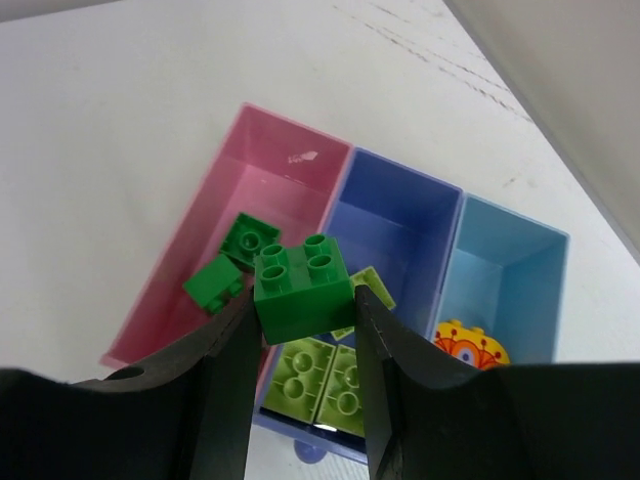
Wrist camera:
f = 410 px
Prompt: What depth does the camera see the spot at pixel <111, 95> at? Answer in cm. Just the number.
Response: 32.1

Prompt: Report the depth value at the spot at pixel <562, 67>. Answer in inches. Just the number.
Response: 15.1

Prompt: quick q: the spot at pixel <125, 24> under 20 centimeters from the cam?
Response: no

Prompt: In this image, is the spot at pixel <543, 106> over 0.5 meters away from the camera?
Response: no

